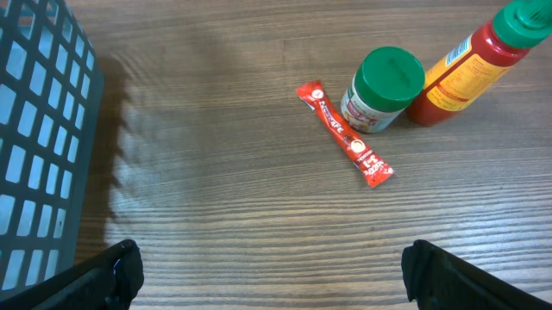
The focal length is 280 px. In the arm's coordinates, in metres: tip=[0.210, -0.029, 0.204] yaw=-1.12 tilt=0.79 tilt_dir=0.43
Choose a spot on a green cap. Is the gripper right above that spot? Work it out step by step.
Green cap: pixel (390, 77)
Spot straight below the gripper: (268, 253)
Error right in the image ≈ 0.118 m
Error up in the image ≈ 0.168 m
Image right, in the arm's axes = (cos(yaw), sin(yaw)) = (cos(-1.12), sin(-1.12)) = (0.436, -0.900)
Image up, in the arm's axes = (-sin(yaw), cos(yaw)) = (0.900, 0.436)
Move = error right × image right + error up × image up = 0.118 × (0.436, -0.900) + 0.168 × (0.900, 0.436) = (0.203, -0.033) m
New position = tip + move = (0.210, -0.029) + (0.203, -0.033) = (0.413, -0.062) m
Length of the move = √(0.203² + (-0.033)²) = 0.206 m
Lined up (within 0.02 m)? 0.206 ≥ 0.02, so no
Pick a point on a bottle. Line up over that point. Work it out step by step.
Bottle: pixel (462, 76)
Spot straight below the gripper: (268, 253)
Error right in the image ≈ 0.190 m
Error up in the image ≈ 0.170 m
Image right, in the arm's axes = (cos(yaw), sin(yaw)) = (cos(-1.12), sin(-1.12)) = (0.436, -0.900)
Image up, in the arm's axes = (-sin(yaw), cos(yaw)) = (0.900, 0.436)
Move = error right × image right + error up × image up = 0.190 × (0.436, -0.900) + 0.170 × (0.900, 0.436) = (0.236, -0.097) m
New position = tip + move = (0.210, -0.029) + (0.236, -0.097) = (0.446, -0.126) m
Length of the move = √(0.236² + (-0.097)²) = 0.255 m
Lined up to begin with (within 0.02 m)? 0.255 ≥ 0.02, so no
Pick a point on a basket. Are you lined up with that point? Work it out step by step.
Basket: pixel (50, 73)
Spot straight below the gripper: (268, 253)
Error right in the image ≈ -0.194 m
Error up in the image ≈ 0.145 m
Image right, in the arm's axes = (cos(yaw), sin(yaw)) = (cos(-1.12), sin(-1.12)) = (0.436, -0.900)
Image up, in the arm's axes = (-sin(yaw), cos(yaw)) = (0.900, 0.436)
Move = error right × image right + error up × image up = -0.194 × (0.436, -0.900) + 0.145 × (0.900, 0.436) = (0.046, 0.238) m
New position = tip + move = (0.210, -0.029) + (0.046, 0.238) = (0.256, 0.209) m
Length of the move = √(0.046² + 0.238²) = 0.242 m
Lined up (within 0.02 m)? 0.242 ≥ 0.02, so no
